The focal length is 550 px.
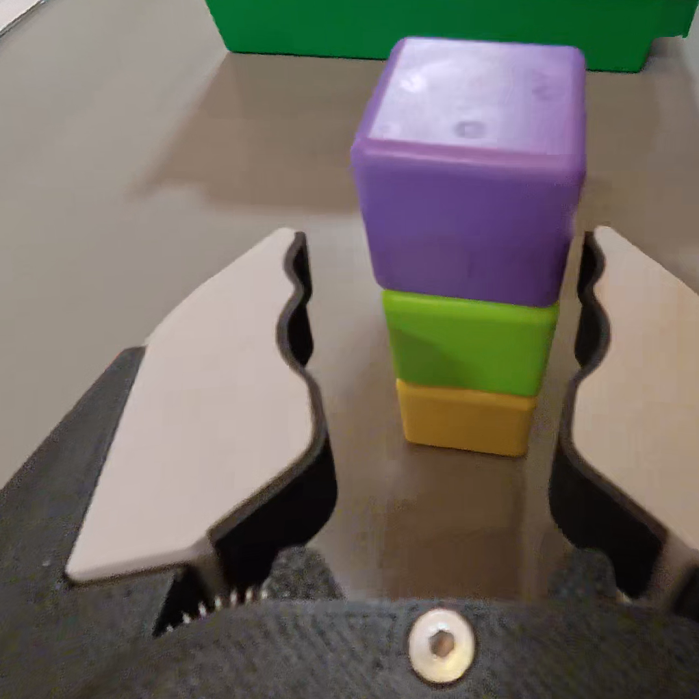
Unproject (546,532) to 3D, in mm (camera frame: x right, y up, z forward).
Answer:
(63, -56, 174)

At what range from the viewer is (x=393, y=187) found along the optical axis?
0.10 m

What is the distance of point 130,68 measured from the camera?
36.1 centimetres

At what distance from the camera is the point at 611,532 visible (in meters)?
0.07

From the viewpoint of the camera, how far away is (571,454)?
0.07 meters

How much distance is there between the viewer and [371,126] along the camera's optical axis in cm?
9.7

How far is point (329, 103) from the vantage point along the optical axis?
0.31m

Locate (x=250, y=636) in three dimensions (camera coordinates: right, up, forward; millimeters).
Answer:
(-8, -25, 57)

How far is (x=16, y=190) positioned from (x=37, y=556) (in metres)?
0.29

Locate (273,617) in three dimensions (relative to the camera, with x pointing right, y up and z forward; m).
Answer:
(-0.006, -0.024, 0.058)

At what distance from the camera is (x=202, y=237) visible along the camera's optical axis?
0.877ft

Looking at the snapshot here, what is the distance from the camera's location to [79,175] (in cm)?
30.5

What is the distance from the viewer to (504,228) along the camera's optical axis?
0.10 meters
